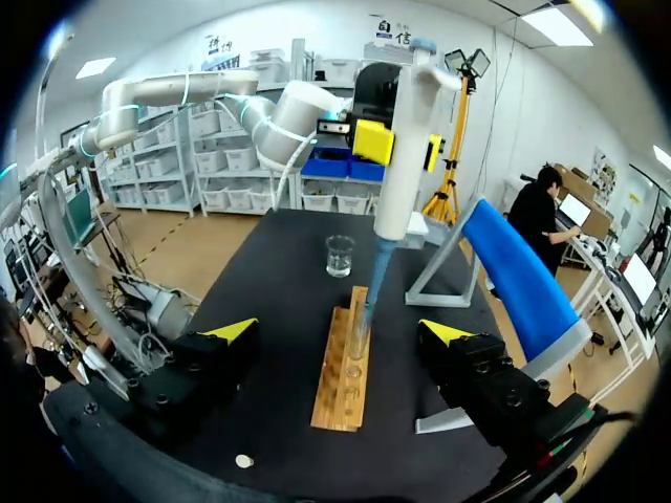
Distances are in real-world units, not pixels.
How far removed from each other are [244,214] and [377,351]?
2.346m

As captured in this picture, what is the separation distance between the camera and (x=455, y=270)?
0.565 meters

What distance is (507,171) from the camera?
2048 millimetres

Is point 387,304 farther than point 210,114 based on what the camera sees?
No

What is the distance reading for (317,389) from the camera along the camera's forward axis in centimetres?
30.3

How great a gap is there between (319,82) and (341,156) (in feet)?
2.617

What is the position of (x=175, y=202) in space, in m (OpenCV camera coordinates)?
(-2.204, -0.559, 2.334)

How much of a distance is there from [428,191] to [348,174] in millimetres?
1041

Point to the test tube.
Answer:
(360,328)

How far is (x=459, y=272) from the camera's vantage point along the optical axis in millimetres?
560

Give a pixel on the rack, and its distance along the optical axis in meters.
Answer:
(342, 386), 0.239 meters

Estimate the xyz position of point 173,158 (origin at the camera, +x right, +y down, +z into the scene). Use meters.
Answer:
(-2.246, -1.156, 2.194)

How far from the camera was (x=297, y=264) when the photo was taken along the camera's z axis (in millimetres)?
563

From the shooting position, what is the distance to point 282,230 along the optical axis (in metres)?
0.696

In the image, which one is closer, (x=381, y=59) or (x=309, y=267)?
(x=309, y=267)

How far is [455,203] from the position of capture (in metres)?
1.982

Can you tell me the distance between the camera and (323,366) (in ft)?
1.075

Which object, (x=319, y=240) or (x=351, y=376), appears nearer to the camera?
(x=351, y=376)

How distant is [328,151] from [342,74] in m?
0.854
